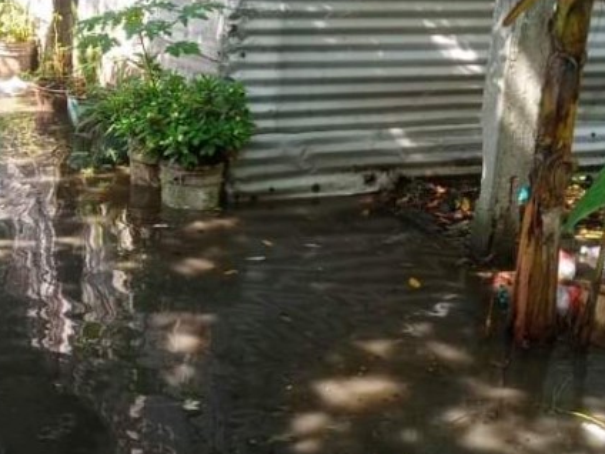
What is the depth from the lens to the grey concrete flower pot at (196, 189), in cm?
535.5
